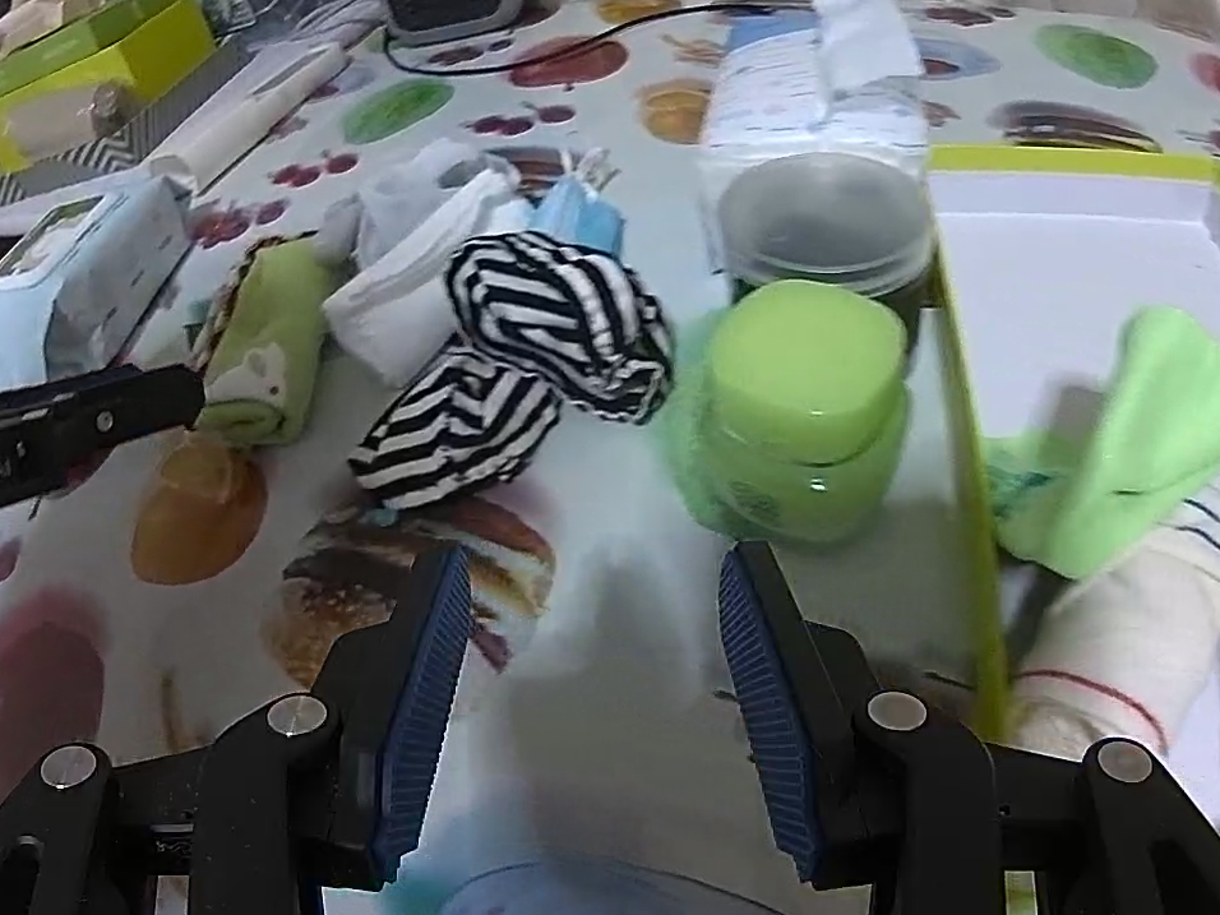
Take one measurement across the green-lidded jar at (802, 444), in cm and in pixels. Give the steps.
True size ≈ 6.9 cm
Endpoints: (797, 540), (812, 282)
Apparent size = √((812 − 797)² + (540 − 282)²) = 258 px
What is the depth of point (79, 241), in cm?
34.9
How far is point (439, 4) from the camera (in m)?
0.58
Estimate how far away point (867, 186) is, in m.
0.24
